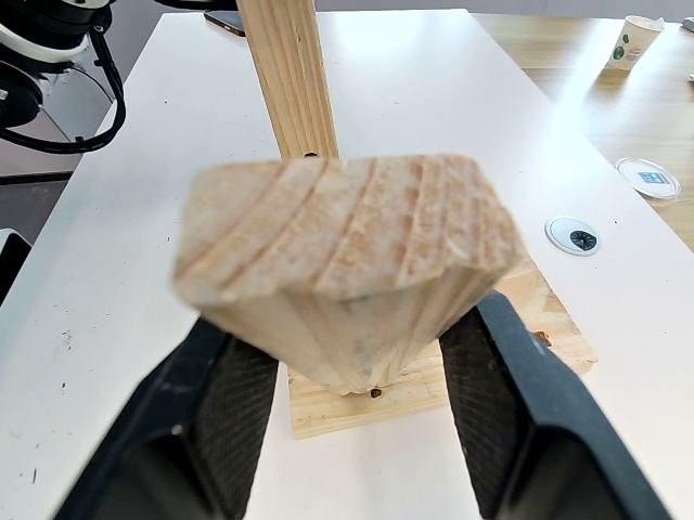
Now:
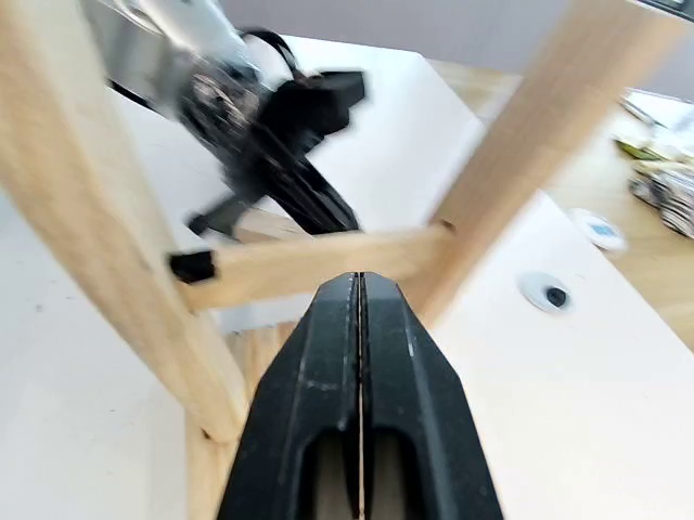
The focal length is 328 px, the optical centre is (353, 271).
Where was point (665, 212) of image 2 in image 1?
out of view
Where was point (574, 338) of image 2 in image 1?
[594, 277]
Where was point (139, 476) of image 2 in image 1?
hidden
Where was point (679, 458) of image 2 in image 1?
out of view
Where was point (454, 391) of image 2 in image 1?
on the gripper
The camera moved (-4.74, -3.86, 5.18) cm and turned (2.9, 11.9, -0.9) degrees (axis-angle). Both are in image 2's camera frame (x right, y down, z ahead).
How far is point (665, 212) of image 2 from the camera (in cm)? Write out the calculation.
Same point in image 1: out of view, so can't triangulate
Estimated depth ≈ 54.2 cm
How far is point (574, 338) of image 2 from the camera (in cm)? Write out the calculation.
Same point in image 1: (594, 277)
Lens distortion: small
Without the rotation = (594, 277) rotated by (-2.9, -11.9, 0.9) degrees = (502, 295)
Parallax in x = 502 - 574 = -72 px
Pixels from centre = 502 - 353 = 149 px
Depth = (focal length * move right - pixels from centre * move ahead) / parallax = (328 * (-4.74) - 149 * 5.18) / (-72) = (-1554.72 - 771.82) / (-72) = -2326.54 / (-72) = 32.3 cm
